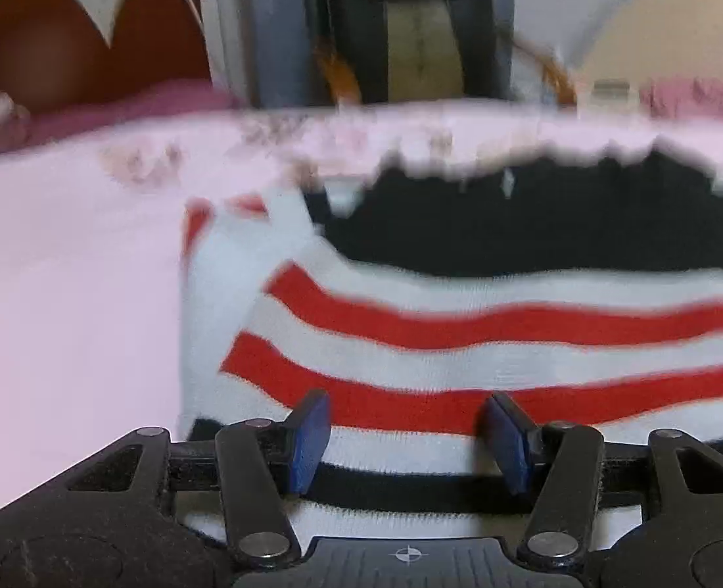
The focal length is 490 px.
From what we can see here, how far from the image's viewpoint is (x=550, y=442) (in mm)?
101

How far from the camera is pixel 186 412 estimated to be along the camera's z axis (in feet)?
0.55

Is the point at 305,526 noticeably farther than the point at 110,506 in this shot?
Yes

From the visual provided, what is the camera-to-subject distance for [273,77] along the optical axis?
4.425 ft

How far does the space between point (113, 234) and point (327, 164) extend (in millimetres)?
140

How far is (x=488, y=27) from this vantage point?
115.4cm

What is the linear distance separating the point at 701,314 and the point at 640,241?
0.06m

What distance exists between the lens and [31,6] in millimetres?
1169

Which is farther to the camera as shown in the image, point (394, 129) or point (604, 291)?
point (394, 129)

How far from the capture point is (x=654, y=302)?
0.18 meters

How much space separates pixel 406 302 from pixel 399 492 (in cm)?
8.3

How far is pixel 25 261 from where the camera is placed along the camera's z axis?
254mm

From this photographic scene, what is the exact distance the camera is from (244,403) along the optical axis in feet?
0.52

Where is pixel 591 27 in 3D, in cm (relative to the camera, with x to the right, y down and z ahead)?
(74.9, -89.6, 134.6)

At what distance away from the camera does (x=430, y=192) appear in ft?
0.85

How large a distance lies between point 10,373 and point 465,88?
1261 millimetres

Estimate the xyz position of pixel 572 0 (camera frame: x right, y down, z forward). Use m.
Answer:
(0.664, -0.960, 1.298)

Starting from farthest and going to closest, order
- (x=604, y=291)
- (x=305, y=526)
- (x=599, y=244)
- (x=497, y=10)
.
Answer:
(x=497, y=10)
(x=599, y=244)
(x=604, y=291)
(x=305, y=526)

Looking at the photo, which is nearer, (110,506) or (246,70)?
(110,506)

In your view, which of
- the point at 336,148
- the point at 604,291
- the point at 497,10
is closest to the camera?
the point at 604,291

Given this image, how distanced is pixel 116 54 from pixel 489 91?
116.4cm

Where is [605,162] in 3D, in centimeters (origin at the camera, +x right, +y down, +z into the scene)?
(15.8, -8.6, 28.7)

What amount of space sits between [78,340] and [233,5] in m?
1.42
